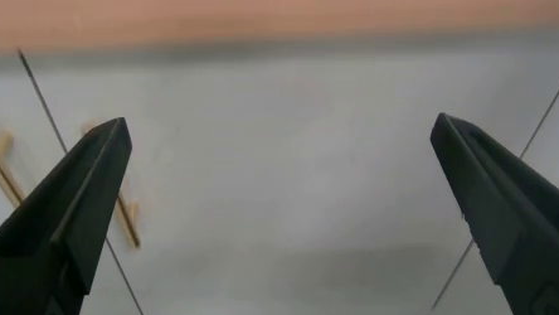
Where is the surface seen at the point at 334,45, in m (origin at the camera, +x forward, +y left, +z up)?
(0.265, -0.035, 0.072)

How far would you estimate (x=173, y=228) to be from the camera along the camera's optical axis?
402mm

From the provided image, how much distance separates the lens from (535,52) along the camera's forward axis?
0.286 meters

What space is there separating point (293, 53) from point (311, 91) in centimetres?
3.5

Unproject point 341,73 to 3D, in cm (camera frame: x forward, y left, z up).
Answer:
(28.2, -4.2, 5.8)

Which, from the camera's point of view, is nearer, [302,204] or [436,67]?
[436,67]

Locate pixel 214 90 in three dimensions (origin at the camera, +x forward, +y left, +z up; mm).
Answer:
(281, 46, 47)

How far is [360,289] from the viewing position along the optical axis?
0.533 metres

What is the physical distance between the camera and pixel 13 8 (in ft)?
0.719

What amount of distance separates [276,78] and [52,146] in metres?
0.184

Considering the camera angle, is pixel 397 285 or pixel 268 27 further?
pixel 397 285

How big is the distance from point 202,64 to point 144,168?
0.117 meters

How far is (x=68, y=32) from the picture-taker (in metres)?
0.230

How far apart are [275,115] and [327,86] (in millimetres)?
45

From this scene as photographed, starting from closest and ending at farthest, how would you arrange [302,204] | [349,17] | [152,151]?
[349,17] < [152,151] < [302,204]

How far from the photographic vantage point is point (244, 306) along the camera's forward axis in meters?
0.547

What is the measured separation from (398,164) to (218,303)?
31.5cm

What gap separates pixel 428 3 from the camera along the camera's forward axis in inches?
9.47

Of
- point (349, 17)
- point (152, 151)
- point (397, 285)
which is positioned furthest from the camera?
point (397, 285)

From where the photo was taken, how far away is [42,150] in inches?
12.14

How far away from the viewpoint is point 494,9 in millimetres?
248

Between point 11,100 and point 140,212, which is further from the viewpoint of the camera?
point 140,212

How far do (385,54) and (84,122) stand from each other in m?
0.220
